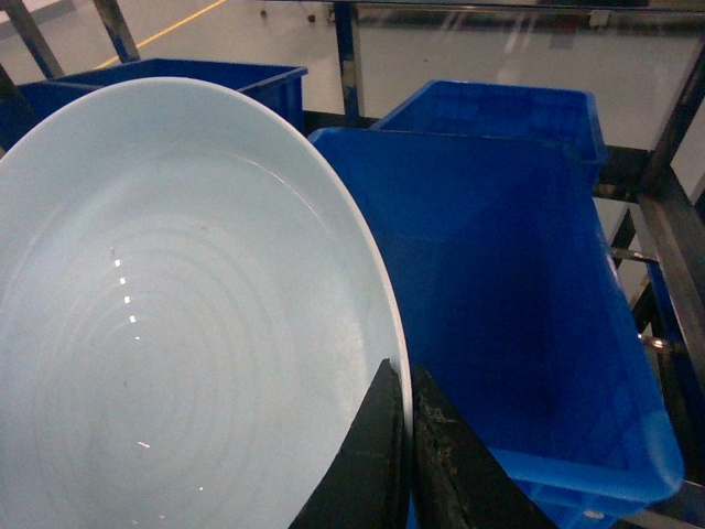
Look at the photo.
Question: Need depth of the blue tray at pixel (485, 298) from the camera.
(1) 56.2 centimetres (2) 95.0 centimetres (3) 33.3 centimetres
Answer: (1)

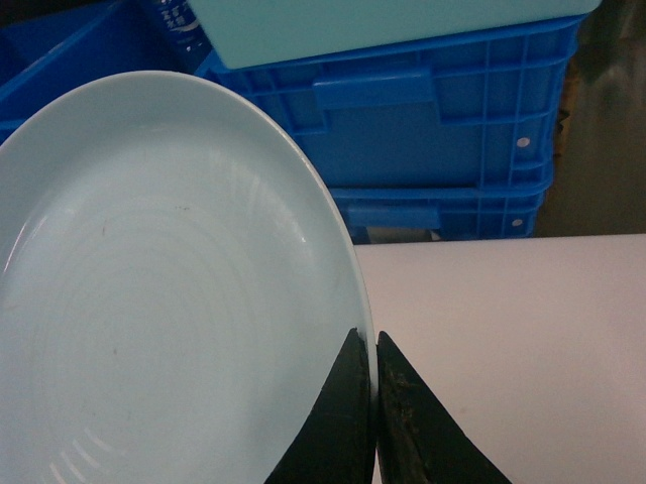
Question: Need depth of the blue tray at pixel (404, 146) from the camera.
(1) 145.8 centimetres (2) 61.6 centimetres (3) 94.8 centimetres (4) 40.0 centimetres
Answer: (4)

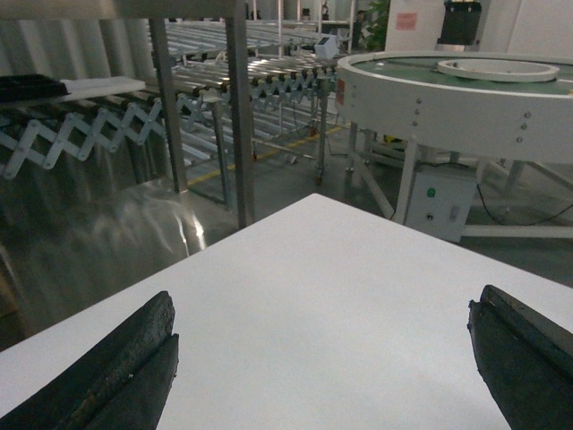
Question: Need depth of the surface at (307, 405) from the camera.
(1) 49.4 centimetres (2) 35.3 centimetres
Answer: (2)

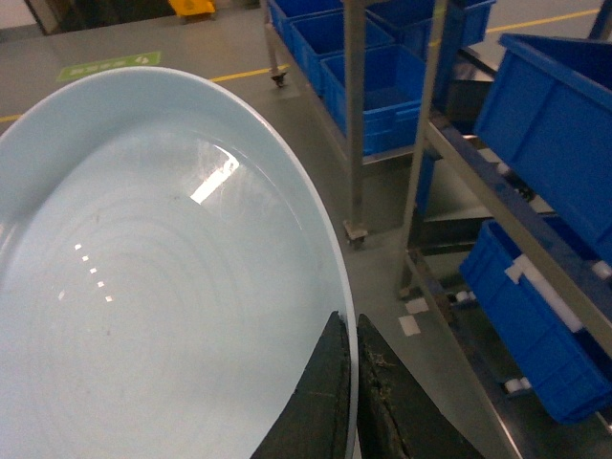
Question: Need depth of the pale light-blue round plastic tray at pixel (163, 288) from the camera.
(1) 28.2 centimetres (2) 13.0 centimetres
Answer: (2)

